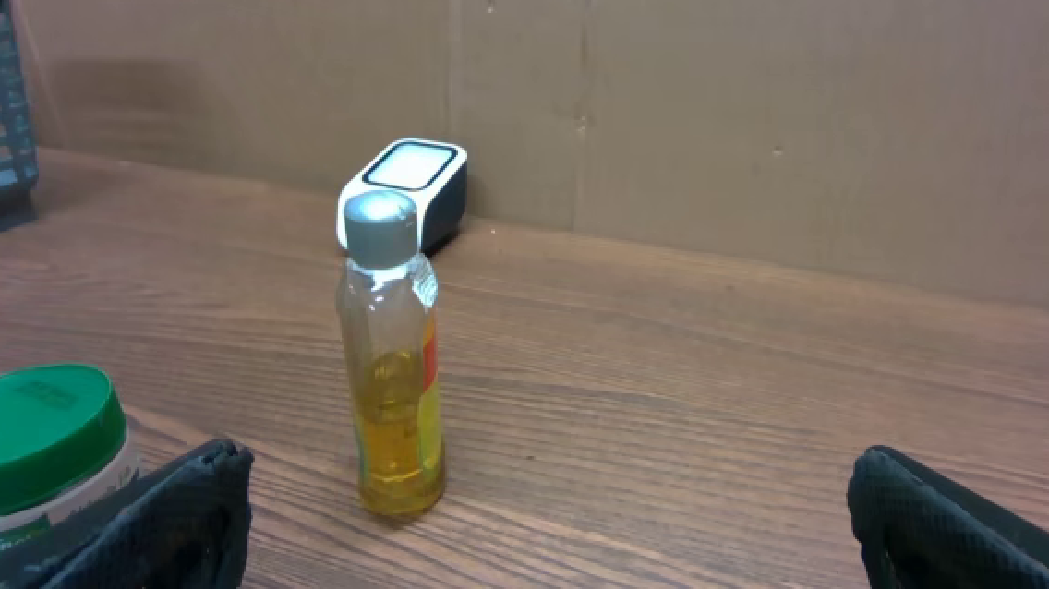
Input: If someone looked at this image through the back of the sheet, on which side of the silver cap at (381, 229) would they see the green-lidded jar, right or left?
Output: right
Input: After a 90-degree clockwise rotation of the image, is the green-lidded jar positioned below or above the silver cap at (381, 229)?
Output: above
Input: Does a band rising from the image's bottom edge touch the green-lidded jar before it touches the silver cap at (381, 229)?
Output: yes
